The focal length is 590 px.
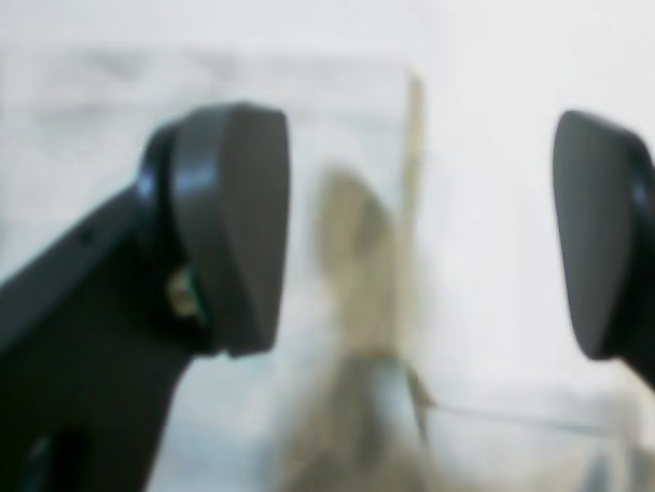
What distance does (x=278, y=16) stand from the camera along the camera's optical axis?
132 mm

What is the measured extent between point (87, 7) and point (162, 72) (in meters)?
0.020

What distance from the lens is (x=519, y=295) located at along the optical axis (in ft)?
0.498

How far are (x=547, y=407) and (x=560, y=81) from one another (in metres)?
0.090

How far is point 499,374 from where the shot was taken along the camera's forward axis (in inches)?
6.29

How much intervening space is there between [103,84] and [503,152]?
93mm

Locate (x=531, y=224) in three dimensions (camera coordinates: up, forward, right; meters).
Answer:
(0.005, 0.146, 0.053)

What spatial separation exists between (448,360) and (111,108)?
104 mm

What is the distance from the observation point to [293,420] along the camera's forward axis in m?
0.159

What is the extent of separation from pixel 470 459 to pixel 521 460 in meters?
0.015

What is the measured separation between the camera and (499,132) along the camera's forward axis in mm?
139

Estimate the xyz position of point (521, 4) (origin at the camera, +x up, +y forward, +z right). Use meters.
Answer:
(0.056, 0.129, 0.045)

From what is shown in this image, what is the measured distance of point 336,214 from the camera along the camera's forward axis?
0.144m

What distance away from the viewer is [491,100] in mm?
136

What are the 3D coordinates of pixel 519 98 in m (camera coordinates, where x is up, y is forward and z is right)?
(0.036, 0.136, 0.047)

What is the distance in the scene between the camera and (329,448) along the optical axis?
162mm

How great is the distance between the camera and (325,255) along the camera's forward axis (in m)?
0.147

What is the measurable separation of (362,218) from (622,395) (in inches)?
3.57
